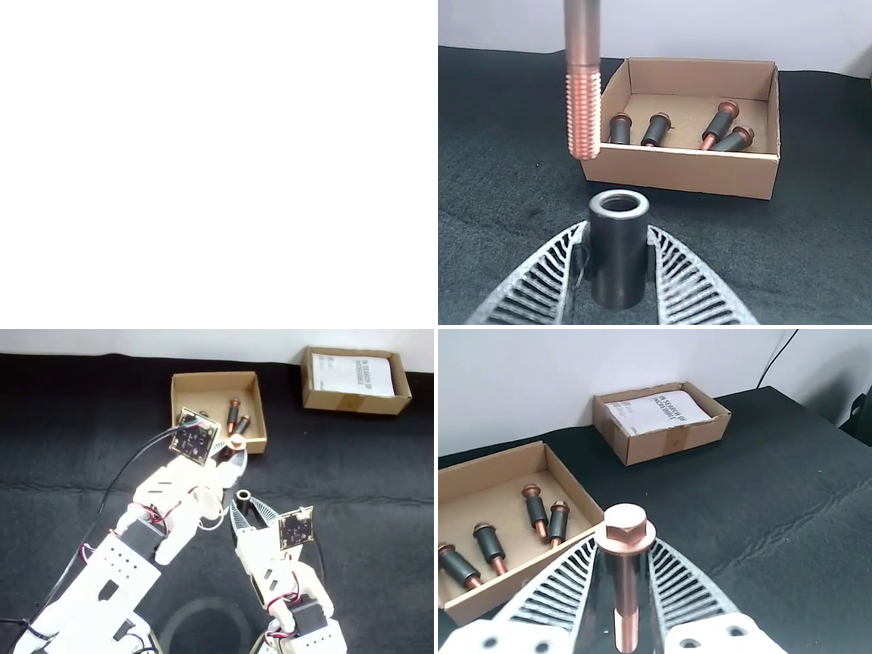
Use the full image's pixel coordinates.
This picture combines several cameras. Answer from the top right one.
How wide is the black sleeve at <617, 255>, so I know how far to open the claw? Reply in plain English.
That'd be about 1.9 centimetres.

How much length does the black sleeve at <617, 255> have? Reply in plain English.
4.0 centimetres.

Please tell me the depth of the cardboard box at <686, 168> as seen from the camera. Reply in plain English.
27.7 centimetres or so.

